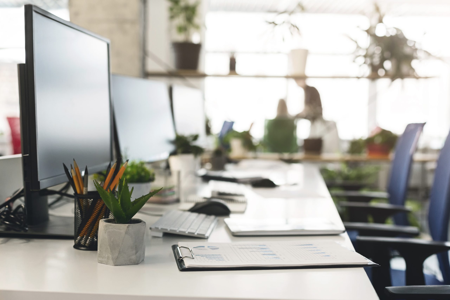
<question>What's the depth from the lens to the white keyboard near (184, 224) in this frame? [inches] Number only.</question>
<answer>48.8</answer>
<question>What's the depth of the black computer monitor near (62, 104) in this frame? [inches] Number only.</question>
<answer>45.3</answer>
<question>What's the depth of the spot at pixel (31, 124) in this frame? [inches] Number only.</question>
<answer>41.1</answer>
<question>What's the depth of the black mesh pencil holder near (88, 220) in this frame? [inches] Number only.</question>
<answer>42.4</answer>
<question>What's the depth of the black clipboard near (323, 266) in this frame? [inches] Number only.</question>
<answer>39.8</answer>
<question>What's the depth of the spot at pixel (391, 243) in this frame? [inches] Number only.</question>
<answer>51.3</answer>
